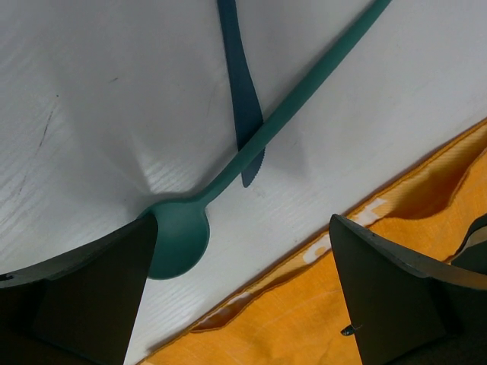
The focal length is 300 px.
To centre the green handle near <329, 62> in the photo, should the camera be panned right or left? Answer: right
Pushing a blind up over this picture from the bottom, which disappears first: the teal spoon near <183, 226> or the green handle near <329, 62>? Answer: the teal spoon
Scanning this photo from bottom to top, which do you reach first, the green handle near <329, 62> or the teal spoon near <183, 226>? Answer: the teal spoon
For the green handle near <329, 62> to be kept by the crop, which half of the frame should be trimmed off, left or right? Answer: left
